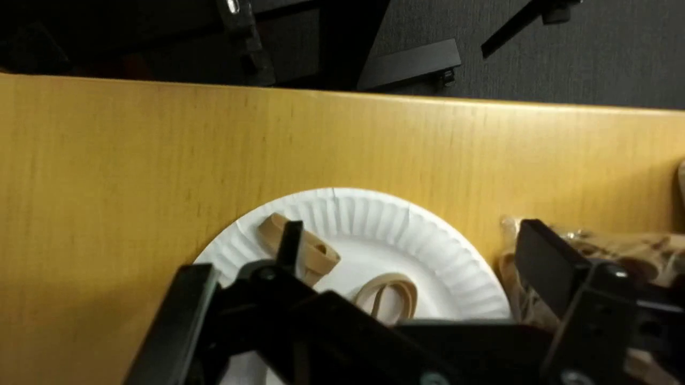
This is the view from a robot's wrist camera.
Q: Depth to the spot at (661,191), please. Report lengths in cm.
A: approx. 27.3 cm
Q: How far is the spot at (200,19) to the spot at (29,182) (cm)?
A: approx. 15.1 cm
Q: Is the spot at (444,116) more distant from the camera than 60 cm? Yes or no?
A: no
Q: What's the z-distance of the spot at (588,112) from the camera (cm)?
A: approx. 27.0 cm
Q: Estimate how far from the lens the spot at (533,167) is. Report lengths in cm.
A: approx. 26.8 cm
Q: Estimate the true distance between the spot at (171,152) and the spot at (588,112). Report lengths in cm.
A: approx. 28.2 cm
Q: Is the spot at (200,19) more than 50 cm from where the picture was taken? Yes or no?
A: no
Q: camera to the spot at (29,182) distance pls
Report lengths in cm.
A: approx. 25.1 cm
